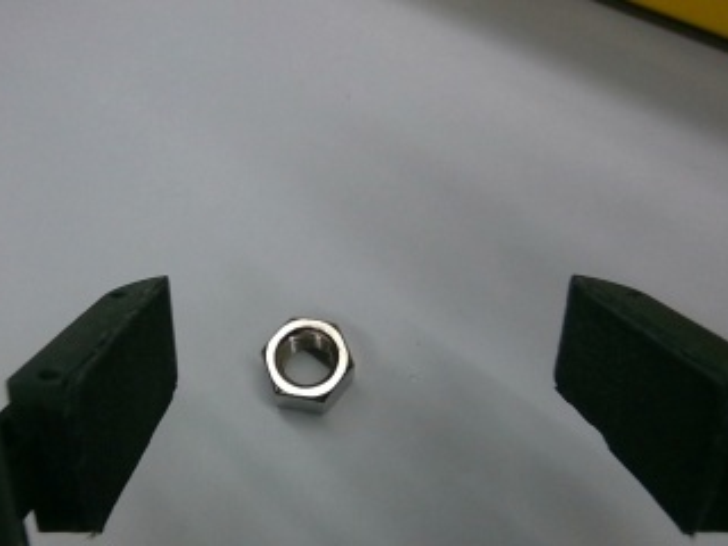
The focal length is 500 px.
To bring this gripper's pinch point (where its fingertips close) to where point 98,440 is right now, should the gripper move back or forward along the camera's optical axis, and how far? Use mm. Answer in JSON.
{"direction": "back", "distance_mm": 50}

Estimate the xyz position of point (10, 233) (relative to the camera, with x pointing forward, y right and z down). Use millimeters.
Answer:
(144, -110, -12)

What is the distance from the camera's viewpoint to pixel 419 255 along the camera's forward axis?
14.7 centimetres

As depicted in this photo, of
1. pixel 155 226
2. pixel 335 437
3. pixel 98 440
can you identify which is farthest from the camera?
pixel 155 226

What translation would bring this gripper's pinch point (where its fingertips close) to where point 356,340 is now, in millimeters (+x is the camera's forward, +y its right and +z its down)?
(20, -2, 9)

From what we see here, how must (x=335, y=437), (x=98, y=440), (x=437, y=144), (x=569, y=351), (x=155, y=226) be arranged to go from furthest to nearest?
1. (x=437, y=144)
2. (x=155, y=226)
3. (x=335, y=437)
4. (x=569, y=351)
5. (x=98, y=440)

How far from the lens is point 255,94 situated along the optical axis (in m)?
0.177

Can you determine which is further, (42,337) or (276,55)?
(276,55)

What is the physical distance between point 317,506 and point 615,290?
7.8cm

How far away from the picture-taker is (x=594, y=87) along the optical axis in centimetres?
18.5

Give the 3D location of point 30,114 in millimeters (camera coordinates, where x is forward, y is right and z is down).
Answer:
(168, -120, -57)

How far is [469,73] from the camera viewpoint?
186 millimetres

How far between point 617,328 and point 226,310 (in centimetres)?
9.5

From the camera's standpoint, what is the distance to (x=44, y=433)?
0.187 ft

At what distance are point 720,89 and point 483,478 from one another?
0.166m

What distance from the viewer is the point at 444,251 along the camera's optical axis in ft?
0.485

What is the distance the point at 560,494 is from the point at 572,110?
128 millimetres

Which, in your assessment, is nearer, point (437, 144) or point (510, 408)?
point (510, 408)

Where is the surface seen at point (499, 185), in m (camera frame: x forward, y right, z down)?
(0.161, 0.043, -0.028)

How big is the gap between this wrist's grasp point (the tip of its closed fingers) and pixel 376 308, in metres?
0.025

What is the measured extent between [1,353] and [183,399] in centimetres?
5.3

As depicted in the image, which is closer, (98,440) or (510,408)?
(98,440)

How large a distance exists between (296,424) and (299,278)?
1.61 inches

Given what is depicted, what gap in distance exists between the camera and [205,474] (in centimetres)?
11.5

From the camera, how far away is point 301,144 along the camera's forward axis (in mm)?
166

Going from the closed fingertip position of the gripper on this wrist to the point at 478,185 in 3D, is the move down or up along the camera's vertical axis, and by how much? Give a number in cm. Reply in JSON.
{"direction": "up", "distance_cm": 3.6}

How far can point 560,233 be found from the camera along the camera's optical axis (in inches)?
6.01
